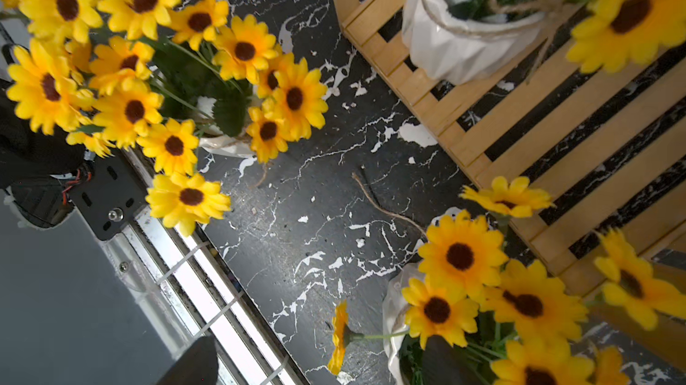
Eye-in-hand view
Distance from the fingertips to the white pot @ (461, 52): 0.18m.
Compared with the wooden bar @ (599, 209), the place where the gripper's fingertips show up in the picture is lower.
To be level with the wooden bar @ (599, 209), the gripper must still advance 0.14m.
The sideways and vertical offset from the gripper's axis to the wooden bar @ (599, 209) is 0.21m right and 0.04m down.
